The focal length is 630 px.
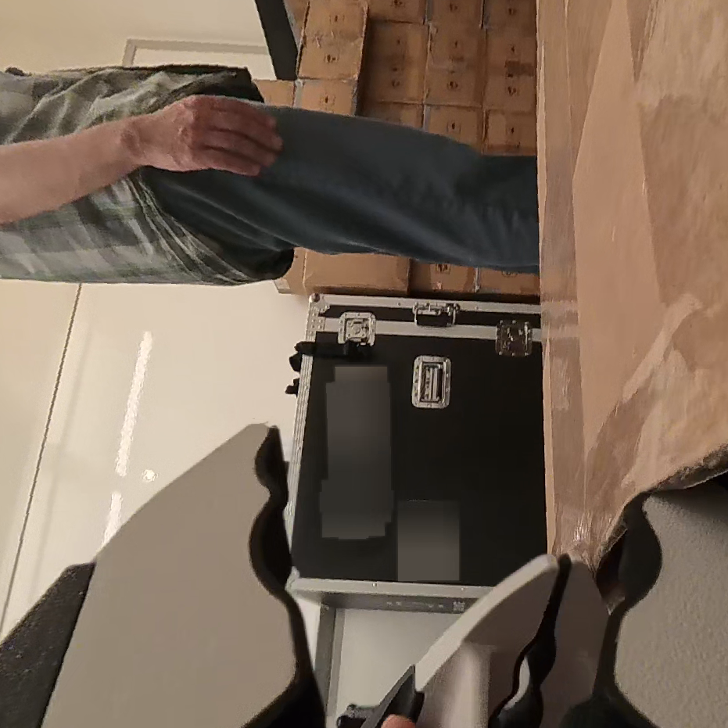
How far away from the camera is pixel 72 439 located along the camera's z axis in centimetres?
278.1

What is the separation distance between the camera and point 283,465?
12.1 cm

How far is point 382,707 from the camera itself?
0.591ft

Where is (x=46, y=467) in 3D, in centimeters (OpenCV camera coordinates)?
(-123.4, 46.5, 274.5)

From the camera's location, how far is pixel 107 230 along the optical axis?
1.06 metres

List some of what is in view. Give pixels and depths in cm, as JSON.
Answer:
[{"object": "person", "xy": [138, 185], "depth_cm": 99.2}, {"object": "black flight case", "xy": [446, 445], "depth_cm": 175.9}]

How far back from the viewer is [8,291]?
123.65 inches

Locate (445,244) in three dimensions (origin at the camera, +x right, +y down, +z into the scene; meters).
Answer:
(0.133, -0.162, 0.974)

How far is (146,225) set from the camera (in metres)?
1.03

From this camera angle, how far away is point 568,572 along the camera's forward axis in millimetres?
151

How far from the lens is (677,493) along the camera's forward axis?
9.5cm
